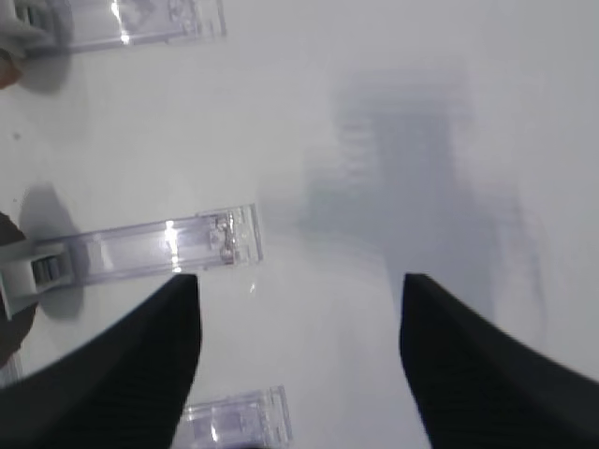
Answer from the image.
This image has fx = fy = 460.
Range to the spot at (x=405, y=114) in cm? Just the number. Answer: 29.2
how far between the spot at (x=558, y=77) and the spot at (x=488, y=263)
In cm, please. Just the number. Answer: 12.7
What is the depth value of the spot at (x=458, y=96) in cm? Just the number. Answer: 29.2
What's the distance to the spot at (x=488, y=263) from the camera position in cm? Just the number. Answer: 30.3
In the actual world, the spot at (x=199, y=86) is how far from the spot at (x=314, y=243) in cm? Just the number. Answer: 12.3
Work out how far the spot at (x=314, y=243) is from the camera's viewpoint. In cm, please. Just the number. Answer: 29.7
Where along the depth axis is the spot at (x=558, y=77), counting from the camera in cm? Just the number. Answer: 29.4
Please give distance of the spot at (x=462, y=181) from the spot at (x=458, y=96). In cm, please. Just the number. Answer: 5.4
